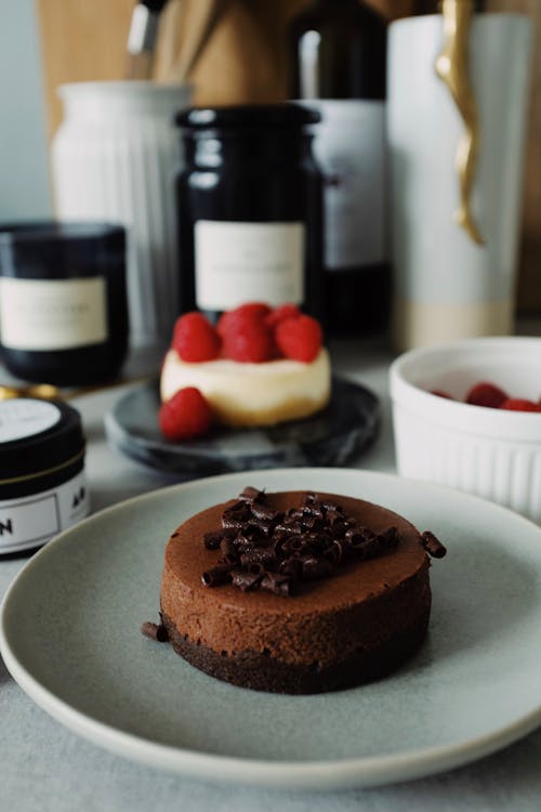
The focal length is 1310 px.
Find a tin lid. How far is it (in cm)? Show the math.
Location: (249, 116)
Endpoints: (175, 118), (319, 115)
Apparent size = sqrt((319 - 175)**2 + (118 - 115)**2) = 144 px
Physical size ~ 7.3 cm
Distance = focal length * physical size / apparent size = 1310 * 7.3 / 144 = 66.4 cm
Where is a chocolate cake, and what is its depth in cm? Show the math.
Location: (297, 590)
Endpoints: (162, 594), (429, 588)
Apparent size = sqrt((429 - 162)**2 + (594 - 588)**2) = 267 px
Physical size ~ 8.9 cm
Distance = focal length * physical size / apparent size = 1310 * 8.9 / 267 = 43.7 cm
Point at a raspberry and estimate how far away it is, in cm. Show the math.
Location: (241, 317)
Endpoints: (216, 328), (268, 306)
Apparent size = sqrt((268 - 216)**2 + (328 - 306)**2) = 56 px
Physical size ~ 2.6 cm
Distance = focal length * physical size / apparent size = 1310 * 2.6 / 56 = 60.8 cm
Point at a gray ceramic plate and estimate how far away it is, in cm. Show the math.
Location: (246, 443)
Endpoints: (109, 441), (375, 430)
Apparent size = sqrt((375 - 109)**2 + (441 - 430)**2) = 266 px
Physical size ~ 11.7 cm
Distance = focal length * physical size / apparent size = 1310 * 11.7 / 266 = 57.6 cm
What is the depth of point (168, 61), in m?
0.828
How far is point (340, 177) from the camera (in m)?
0.758
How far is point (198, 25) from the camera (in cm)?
80.7
